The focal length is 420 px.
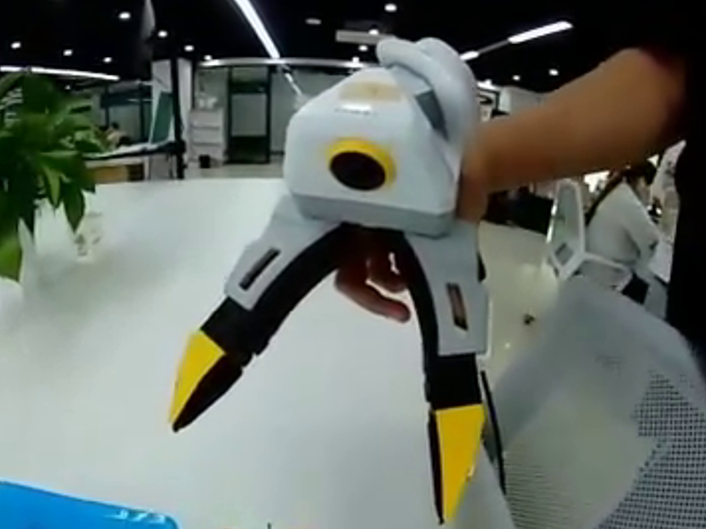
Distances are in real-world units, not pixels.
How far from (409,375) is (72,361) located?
0.355 meters

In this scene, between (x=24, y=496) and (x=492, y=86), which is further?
(x=492, y=86)

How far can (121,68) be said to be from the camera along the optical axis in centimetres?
456.9

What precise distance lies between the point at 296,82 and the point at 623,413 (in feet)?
20.501

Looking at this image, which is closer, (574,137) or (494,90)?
(574,137)

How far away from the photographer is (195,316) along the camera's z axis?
48.3 centimetres

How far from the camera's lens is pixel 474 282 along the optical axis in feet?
0.616

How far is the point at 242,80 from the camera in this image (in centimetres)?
563.1

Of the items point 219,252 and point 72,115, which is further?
point 219,252

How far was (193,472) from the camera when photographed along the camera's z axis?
25.6cm

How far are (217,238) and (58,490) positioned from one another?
0.635 metres

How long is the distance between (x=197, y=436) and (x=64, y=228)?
0.840 meters

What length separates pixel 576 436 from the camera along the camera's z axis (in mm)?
279

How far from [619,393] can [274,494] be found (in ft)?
0.876

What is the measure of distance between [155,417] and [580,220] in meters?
2.097

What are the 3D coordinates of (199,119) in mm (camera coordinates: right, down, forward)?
(-2102, -2190, 5594)

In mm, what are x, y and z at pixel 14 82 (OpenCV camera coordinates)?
(-425, -281, 394)

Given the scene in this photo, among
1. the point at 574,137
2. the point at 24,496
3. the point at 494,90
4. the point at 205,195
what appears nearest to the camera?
the point at 24,496

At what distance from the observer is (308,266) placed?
0.207 meters

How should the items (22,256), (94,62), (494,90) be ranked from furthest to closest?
(494,90) → (94,62) → (22,256)

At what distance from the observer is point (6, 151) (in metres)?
0.360

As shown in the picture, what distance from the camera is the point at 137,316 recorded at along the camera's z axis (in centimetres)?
47.1

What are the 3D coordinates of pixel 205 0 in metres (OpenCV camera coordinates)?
(-1.448, -3.123, 3.931)
